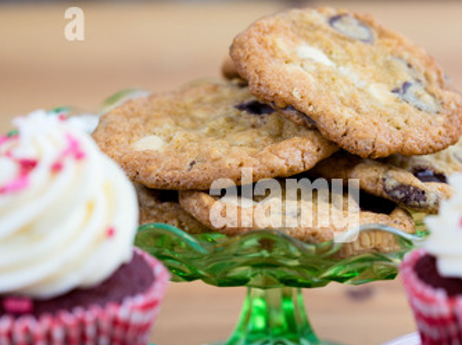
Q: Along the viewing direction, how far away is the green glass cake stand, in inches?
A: 22.1 inches
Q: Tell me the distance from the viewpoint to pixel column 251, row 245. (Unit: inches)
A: 17.6 inches
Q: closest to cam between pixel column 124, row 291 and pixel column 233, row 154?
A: Pixel column 124, row 291
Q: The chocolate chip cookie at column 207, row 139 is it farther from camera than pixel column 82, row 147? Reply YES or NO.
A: YES
